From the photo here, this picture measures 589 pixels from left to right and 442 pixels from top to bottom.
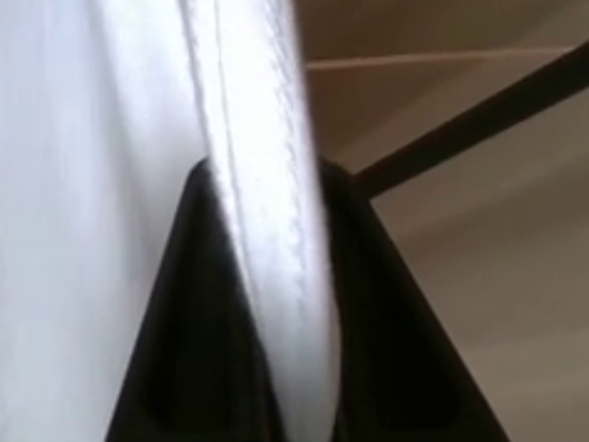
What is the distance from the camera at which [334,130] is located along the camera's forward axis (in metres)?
0.843

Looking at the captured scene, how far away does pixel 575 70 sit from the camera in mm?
394

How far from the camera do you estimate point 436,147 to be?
46.7 cm

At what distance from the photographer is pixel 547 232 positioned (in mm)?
725

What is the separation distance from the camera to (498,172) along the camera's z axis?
73.4 cm

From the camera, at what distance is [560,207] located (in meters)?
0.704

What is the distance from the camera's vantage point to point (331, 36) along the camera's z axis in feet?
2.554

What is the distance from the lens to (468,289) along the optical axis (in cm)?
81.9
